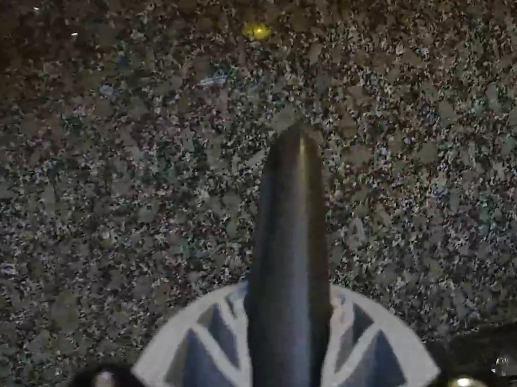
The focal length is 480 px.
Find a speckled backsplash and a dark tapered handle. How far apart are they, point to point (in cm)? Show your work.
Speckled backsplash: at (22, 112), depth ≈ 40.5 cm
Dark tapered handle: at (289, 289), depth ≈ 10.6 cm
Gap in the image plane ≈ 23.9 cm
Depth gap = 40.5 - 10.6 = 29.9 cm
Straight-line distance = sqrt(gap in the image plane^2 + depth gap^2) = sqrt(23.9^2 + 29.9^2) = 38.3 cm
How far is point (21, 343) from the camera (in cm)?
41.8
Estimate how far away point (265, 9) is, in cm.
42.8
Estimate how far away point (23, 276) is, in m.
0.414
